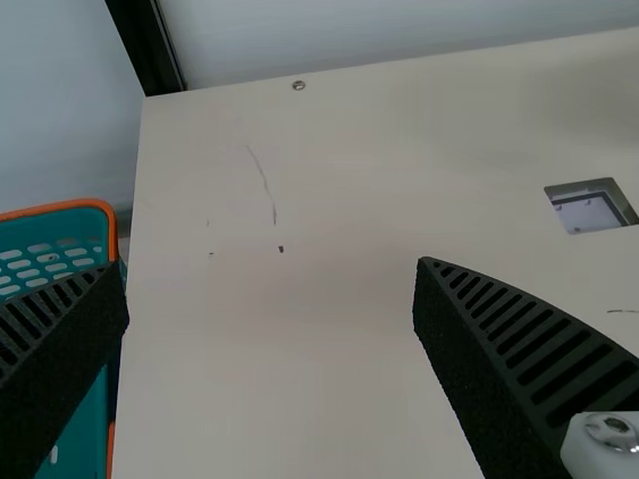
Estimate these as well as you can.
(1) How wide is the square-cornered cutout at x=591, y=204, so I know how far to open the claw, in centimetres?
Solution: Roughly 6.1 centimeters
